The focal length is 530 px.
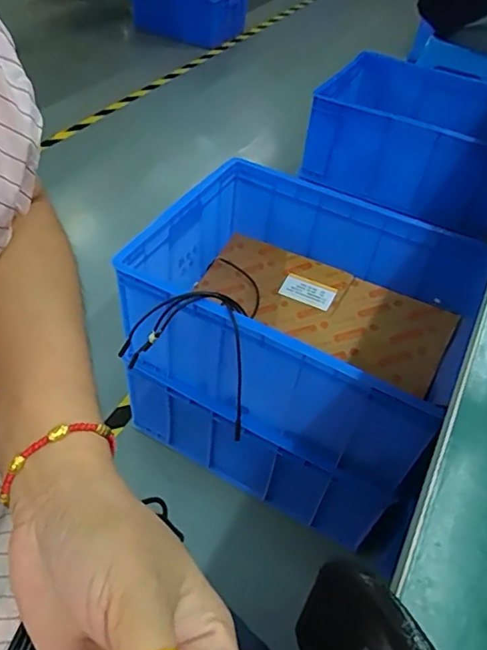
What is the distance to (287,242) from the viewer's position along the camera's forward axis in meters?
1.089

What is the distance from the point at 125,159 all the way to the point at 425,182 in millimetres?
1317

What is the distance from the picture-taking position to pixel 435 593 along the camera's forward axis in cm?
24.6

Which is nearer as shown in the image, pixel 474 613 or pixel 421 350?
pixel 474 613

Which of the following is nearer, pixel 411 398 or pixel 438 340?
pixel 411 398

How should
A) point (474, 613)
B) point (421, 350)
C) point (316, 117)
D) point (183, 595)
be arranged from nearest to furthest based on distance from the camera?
point (183, 595) → point (474, 613) → point (421, 350) → point (316, 117)

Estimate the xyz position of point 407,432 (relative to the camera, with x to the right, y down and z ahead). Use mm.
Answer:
(215, 141, 717)

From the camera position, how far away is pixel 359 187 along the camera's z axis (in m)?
1.435

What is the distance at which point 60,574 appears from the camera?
21.2 centimetres

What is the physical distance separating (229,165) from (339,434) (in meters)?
0.536

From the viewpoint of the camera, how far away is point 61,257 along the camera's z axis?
0.344 metres

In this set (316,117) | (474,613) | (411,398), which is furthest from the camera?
(316,117)

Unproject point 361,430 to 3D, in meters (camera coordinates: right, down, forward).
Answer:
(0.167, 0.150, 0.775)

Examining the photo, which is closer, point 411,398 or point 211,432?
point 411,398

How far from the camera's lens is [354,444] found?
31.56 inches

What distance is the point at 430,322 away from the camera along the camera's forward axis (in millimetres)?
916

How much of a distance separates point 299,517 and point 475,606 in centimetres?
76.8

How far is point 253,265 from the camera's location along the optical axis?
102.9 centimetres

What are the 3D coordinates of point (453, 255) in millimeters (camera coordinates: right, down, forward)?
(364, -123, 935)

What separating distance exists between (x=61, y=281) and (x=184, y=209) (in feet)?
1.966

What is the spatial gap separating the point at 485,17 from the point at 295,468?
1.561m

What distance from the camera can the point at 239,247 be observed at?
3.427 feet

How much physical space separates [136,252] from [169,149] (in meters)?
1.648
